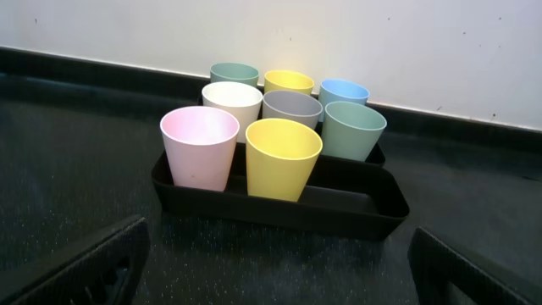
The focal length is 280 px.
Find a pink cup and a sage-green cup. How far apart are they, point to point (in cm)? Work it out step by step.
Pink cup: at (200, 127), depth: about 30.2 cm
Sage-green cup: at (354, 141), depth: about 32.3 cm
Difference across the image: about 17.7 cm
Depth difference = 32.3 - 30.2 = 2.1 cm
Straight-line distance = sqrt(difference across the image^2 + depth difference^2) = sqrt(17.7^2 + 2.1^2) = 17.8 cm
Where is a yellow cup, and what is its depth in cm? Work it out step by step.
Pixel: (283, 142)
Edge pixels: (275, 198), (286, 120)
Size in the image = sqrt((286 - 275)^2 + (198 - 120)^2) = 79 px
Real size: about 8.4 cm
Depth = focal length * real size / size in the image = 280 * 8.4 / 79 = 29.8 cm
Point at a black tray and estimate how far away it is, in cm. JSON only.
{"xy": [351, 217], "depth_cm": 26.7}
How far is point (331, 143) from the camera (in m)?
0.340
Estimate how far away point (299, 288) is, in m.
0.236
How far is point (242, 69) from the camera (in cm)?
44.1
